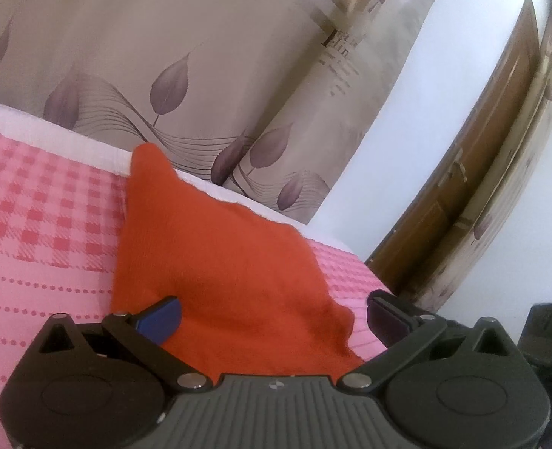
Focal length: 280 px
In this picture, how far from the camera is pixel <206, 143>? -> The camera depth at pixel <206, 143> is 419 mm.
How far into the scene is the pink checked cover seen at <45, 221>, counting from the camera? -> In camera coordinates, the pink checked cover seen at <45, 221> has a depth of 145 mm.
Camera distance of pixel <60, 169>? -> Along the camera's viewing axis, pixel <60, 169> is 199 mm out.
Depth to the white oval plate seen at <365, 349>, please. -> This image doesn't seem to have a white oval plate in it.
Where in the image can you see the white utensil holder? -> I can't see the white utensil holder here.
